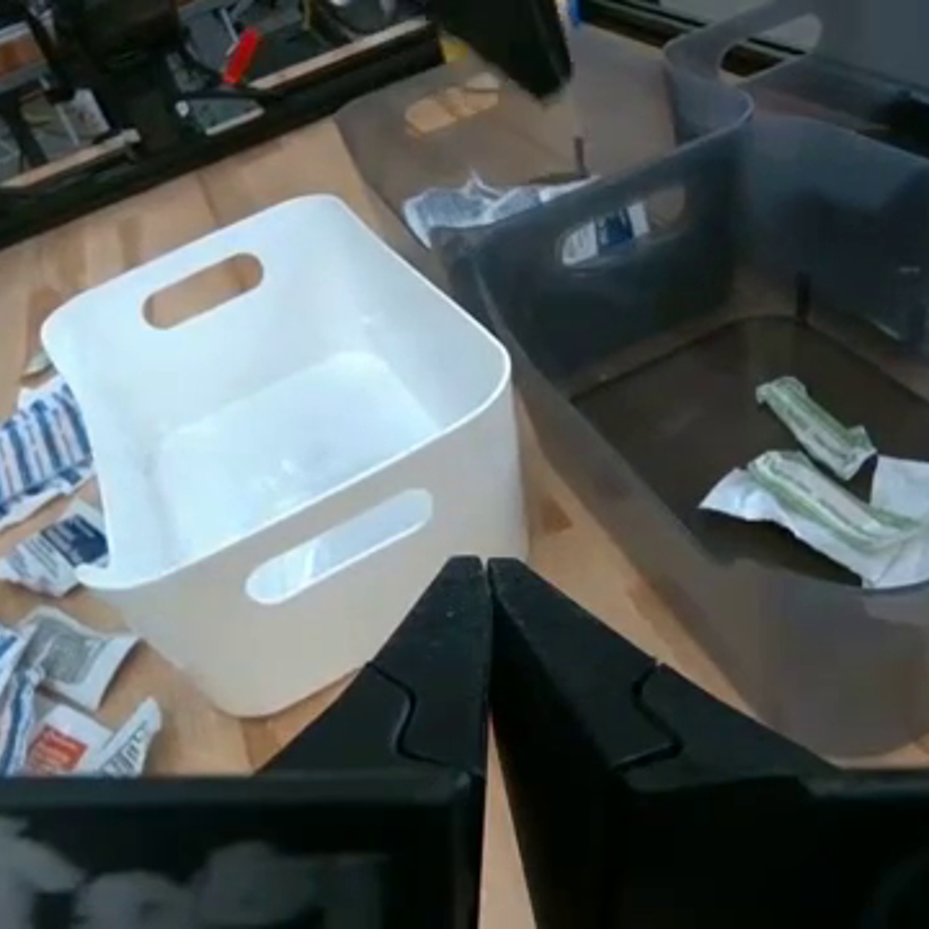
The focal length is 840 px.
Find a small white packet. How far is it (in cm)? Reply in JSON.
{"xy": [78, 654], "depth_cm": 30.7}
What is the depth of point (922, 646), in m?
0.185
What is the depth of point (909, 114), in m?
0.425
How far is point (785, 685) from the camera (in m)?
0.204
